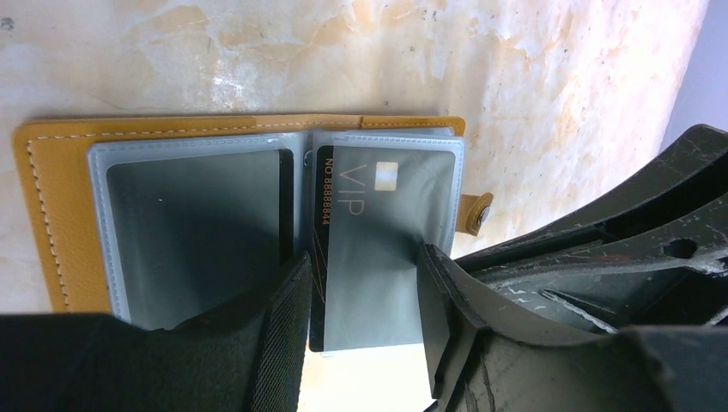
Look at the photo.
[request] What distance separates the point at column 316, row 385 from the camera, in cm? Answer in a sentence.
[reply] The distance from the camera to the point at column 316, row 385 is 18.7 centimeters.
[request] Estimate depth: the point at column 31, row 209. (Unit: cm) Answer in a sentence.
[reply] The point at column 31, row 209 sits 9.1 centimeters from the camera.
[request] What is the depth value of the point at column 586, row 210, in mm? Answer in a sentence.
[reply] The point at column 586, row 210 appears at a camera distance of 155 millimeters.
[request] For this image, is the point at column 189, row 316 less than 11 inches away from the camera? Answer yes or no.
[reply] Yes.
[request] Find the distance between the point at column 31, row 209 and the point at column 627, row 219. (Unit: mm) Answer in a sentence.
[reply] In the real scene, the point at column 31, row 209 and the point at column 627, row 219 are separated by 196 millimeters, point to point.
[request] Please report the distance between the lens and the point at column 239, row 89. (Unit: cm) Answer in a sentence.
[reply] The point at column 239, row 89 has a depth from the camera of 11.7 centimeters.
